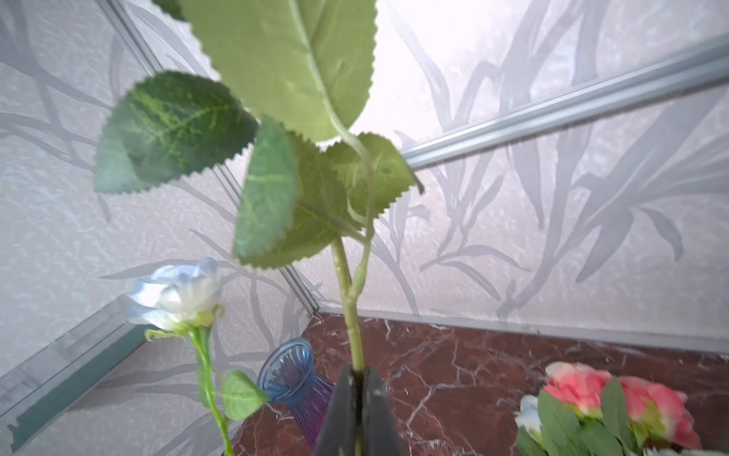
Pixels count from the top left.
**ok so pixel (x=435, y=376) and pixel (x=500, y=136), which one is further away from the camera in this shot**
Pixel (x=435, y=376).

**How far does pixel (x=588, y=382) lie from the point of view of this shot?**
12.9 inches.

**Next, the distance between pixel (x=221, y=67) and pixel (x=199, y=419).**
32.4 inches.

**Who's closer to the camera, pixel (x=112, y=293) or pixel (x=199, y=419)?**
Pixel (x=112, y=293).

**Identify whichever of pixel (x=221, y=67) and pixel (x=196, y=272) lies farther from the camera.**
Pixel (x=196, y=272).

**Pixel (x=435, y=376) to pixel (x=500, y=136), how far?**
17.1 inches.

**how far between pixel (x=196, y=272) and pixel (x=588, y=382)**
18.6 inches.

